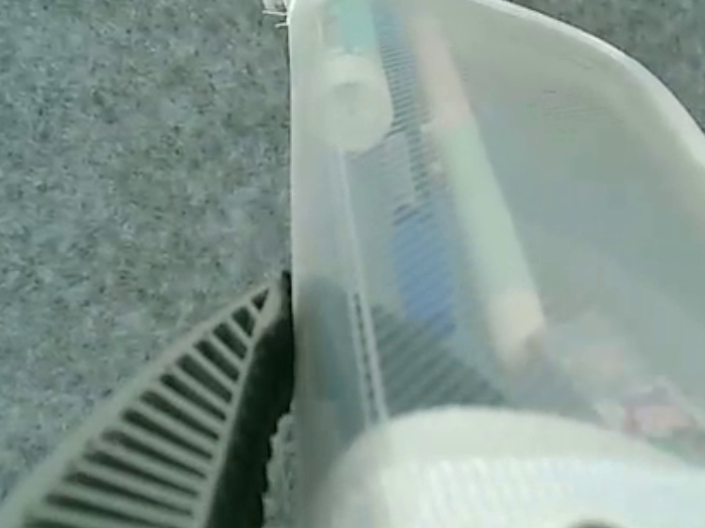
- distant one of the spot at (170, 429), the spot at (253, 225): the spot at (253, 225)
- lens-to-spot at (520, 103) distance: 25.2 cm
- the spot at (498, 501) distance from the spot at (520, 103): 18.9 cm
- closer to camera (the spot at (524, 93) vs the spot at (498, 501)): the spot at (498, 501)
